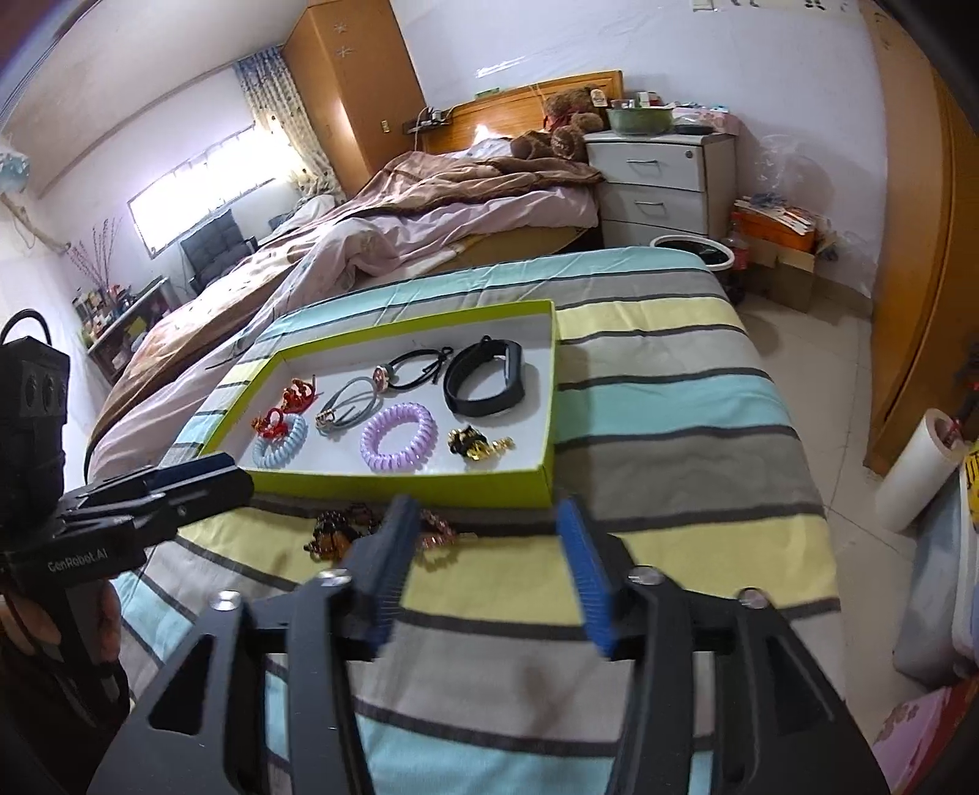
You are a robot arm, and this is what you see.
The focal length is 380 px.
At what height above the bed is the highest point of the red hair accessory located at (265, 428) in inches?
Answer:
0.6
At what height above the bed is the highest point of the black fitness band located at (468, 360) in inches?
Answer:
0.8
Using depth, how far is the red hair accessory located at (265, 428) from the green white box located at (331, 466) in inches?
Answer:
3.8
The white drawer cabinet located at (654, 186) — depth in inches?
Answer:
35.4
